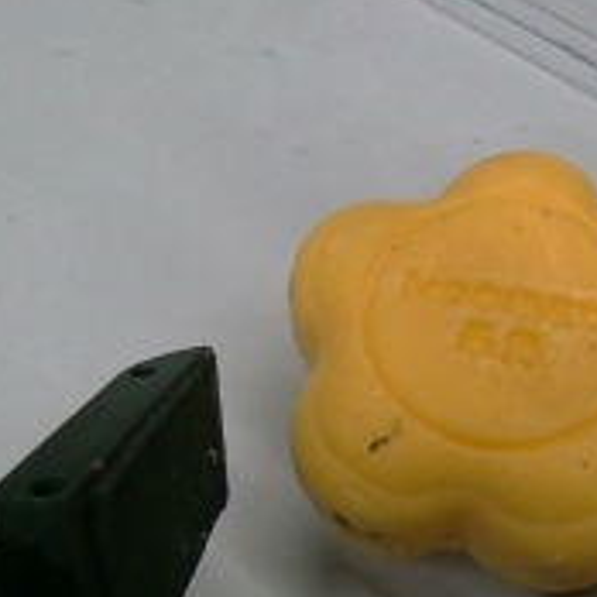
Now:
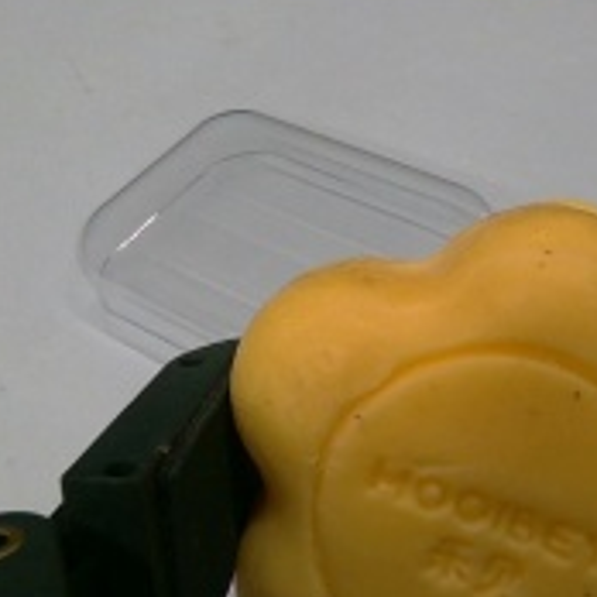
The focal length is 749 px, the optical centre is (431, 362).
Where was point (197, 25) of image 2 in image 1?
out of view
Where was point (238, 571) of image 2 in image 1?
on the gripper
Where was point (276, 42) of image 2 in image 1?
out of view
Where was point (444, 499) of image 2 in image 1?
moved
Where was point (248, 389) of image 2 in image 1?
moved
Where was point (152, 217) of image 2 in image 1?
out of view
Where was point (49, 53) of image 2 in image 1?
out of view
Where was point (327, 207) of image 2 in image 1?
out of view
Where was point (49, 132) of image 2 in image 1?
out of view
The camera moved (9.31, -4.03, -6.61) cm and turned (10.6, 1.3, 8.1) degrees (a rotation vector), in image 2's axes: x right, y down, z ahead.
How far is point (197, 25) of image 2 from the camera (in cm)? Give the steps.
Same point in image 1: out of view, so can't triangulate
Depth ≈ 36.4 cm
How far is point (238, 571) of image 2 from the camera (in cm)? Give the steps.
Same point in image 1: it moves with the camera, so can't triangulate
Depth ≈ 8.4 cm
